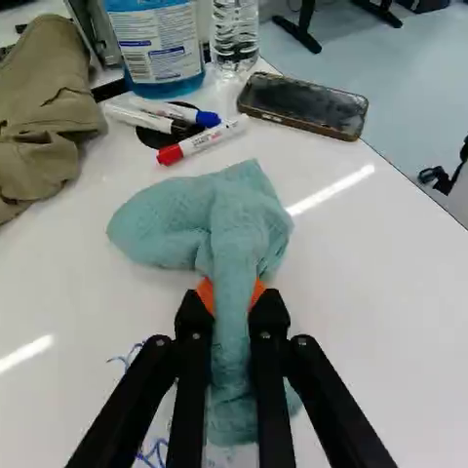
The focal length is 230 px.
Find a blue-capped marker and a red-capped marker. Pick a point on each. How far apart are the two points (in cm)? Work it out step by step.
Blue-capped marker: pixel (208, 119), depth: about 27.8 cm
Red-capped marker: pixel (174, 153), depth: about 26.3 cm
Offset in the image plane: about 6.0 cm
Depth offset = 27.8 - 26.3 = 1.5 cm
Distance = sqrt(offset in the image plane^2 + depth offset^2) = sqrt(6.0^2 + 1.5^2) = 6.2 cm
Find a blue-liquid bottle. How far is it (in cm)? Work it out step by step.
Location: (156, 33)
Opposite edges: (120, 50), (198, 40)
Size in the image = sqrt((198 - 120)^2 + (50 - 40)^2) = 79 px
Physical size: about 9.2 cm
Distance = focal length * physical size / size in the image = 230 * 9.2 / 79 = 26.8 cm
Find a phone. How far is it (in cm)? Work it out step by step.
Location: (308, 106)
Opposite edges: (243, 90), (364, 121)
Size in the image = sqrt((364 - 243)^2 + (121 - 90)^2) = 125 px
Physical size: about 16.0 cm
Distance = focal length * physical size / size in the image = 230 * 16.0 / 125 = 29.4 cm
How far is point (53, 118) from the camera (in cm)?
25.2
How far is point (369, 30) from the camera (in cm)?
191.3
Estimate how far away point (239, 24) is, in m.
0.279
